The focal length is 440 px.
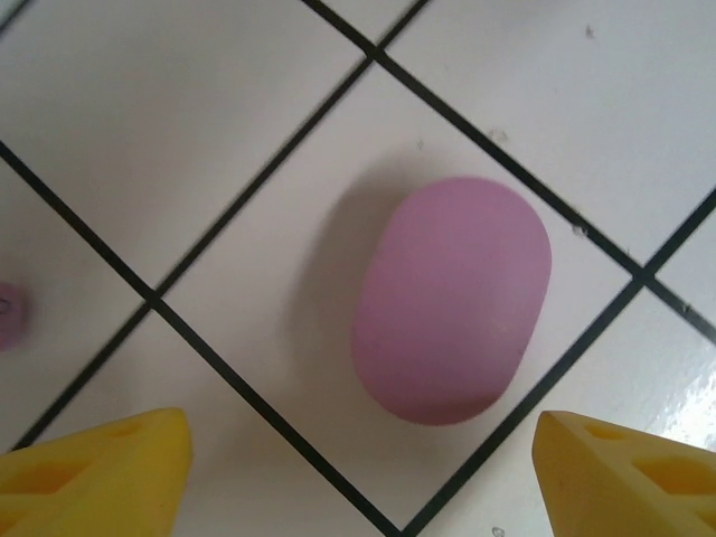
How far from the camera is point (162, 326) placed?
0.132 metres

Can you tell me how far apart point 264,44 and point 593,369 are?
0.135 metres

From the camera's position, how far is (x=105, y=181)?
13.7 centimetres

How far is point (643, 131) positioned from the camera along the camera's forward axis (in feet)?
0.405

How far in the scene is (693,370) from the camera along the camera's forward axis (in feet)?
0.389

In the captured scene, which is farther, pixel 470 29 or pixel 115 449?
pixel 470 29

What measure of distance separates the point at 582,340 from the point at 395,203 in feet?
0.212

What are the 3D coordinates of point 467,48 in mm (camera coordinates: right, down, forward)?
(33, -65, 129)

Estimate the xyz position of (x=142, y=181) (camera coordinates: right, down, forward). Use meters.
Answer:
(-0.066, -0.028, 0.136)

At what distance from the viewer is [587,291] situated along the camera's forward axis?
0.122m

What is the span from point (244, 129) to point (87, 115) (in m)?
0.052

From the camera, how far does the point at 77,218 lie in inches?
5.39

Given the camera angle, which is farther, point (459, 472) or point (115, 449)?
point (459, 472)

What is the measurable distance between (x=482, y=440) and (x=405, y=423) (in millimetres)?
22

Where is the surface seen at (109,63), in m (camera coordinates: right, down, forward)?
(-0.078, -0.066, 0.139)

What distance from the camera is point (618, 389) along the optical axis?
0.393 feet

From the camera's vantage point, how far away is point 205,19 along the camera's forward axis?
137mm

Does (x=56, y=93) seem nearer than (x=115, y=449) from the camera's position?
No

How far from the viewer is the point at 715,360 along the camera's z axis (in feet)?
0.388

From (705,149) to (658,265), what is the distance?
3.5 cm

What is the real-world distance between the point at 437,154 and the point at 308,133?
39 mm
